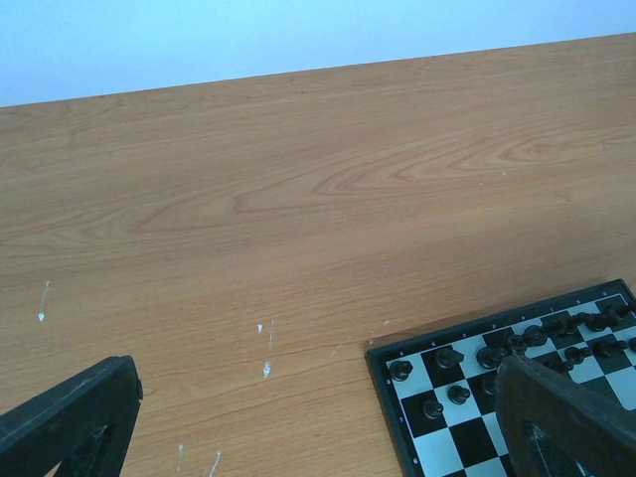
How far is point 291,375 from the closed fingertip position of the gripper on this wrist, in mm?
272

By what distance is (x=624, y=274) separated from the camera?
416mm

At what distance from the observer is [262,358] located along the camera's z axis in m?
0.358

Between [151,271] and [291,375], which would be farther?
[151,271]

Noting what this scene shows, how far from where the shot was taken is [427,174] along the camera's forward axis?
46.3 centimetres

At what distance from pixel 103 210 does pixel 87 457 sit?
39.4cm

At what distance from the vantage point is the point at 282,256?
405mm

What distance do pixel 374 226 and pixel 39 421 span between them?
38.4 centimetres

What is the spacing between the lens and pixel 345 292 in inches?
15.40

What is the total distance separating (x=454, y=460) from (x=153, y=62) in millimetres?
530

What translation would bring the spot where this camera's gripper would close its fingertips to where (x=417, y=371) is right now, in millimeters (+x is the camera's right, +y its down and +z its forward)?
(91, 82, 248)

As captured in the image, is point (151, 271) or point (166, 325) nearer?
point (166, 325)

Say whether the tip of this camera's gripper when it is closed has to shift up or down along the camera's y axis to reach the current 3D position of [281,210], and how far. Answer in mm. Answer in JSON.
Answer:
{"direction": "up", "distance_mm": 68}

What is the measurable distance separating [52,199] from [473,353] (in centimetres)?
46.3

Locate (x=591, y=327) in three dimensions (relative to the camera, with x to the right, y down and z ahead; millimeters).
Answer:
(264, 83, 366)

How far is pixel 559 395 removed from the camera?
7.1cm

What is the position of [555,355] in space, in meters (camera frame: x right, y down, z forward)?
(0.222, 0.106, 0.355)

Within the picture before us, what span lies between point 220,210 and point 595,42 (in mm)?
629

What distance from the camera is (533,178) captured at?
46.9cm

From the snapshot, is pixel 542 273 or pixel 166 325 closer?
pixel 166 325

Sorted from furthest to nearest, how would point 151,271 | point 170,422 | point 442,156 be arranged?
point 442,156
point 151,271
point 170,422

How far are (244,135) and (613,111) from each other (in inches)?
19.80

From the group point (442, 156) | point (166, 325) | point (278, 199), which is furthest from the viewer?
point (442, 156)

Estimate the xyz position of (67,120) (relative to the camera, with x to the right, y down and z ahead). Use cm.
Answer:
(-30.5, -14.8, 47.4)

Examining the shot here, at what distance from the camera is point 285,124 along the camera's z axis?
1.600 feet

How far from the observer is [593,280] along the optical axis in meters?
0.411

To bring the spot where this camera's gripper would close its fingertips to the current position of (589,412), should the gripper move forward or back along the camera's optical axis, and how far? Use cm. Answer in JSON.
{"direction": "back", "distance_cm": 3.1}
